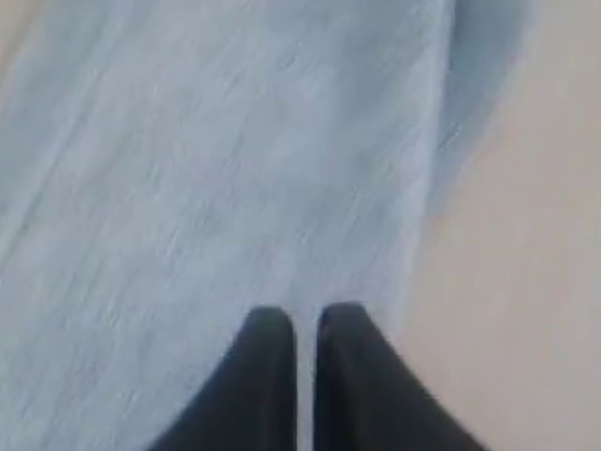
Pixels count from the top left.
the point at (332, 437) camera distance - 4 inches
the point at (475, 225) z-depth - 10 inches
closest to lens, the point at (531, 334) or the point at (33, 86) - The point at (33, 86)
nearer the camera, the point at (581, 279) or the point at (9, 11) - The point at (9, 11)
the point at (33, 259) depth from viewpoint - 8 inches
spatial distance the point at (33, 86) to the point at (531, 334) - 6 inches
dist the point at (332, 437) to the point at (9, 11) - 6 inches
